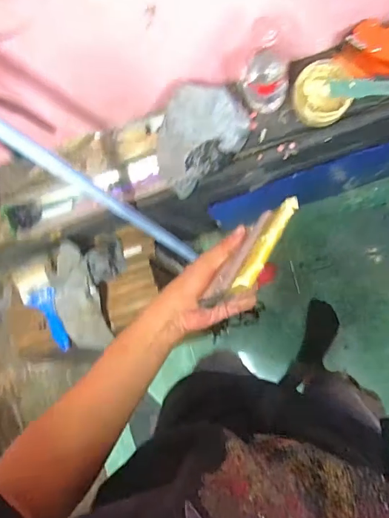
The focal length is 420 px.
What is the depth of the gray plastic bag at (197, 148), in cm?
69.2
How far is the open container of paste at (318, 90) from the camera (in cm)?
68.6
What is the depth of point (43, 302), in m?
0.97
